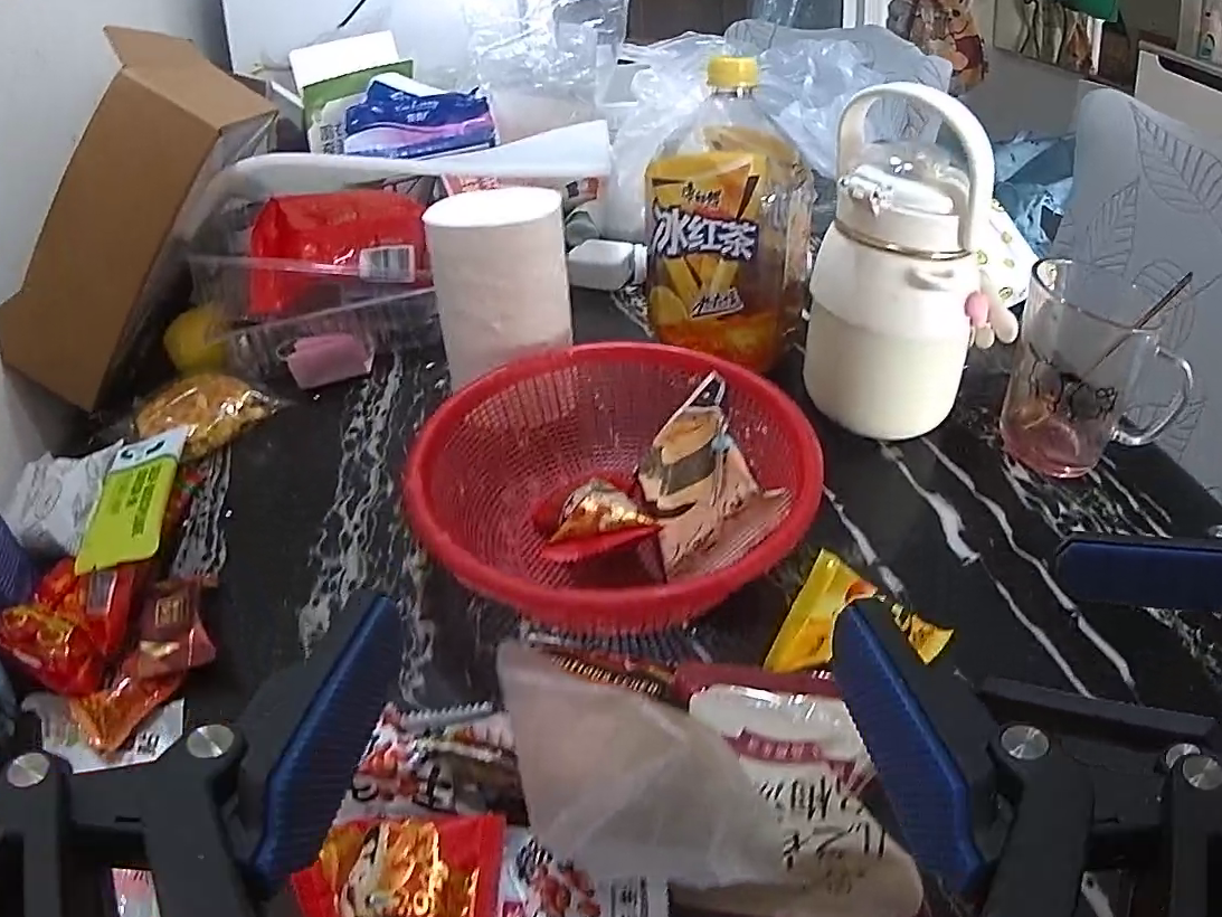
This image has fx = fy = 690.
Can you measure the paper roll at (492, 240) to the cardboard box at (169, 120), in centimetres? Round it. Answer in JSON.
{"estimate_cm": 23}
Grasp planning: width of the paper roll at (492, 240), in centimetres? Round it. Answer in JSON.
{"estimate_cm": 7}
Depth reading at the paper roll at (492, 240), in centimetres? Round it. Answer in JSON.
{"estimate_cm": 34}
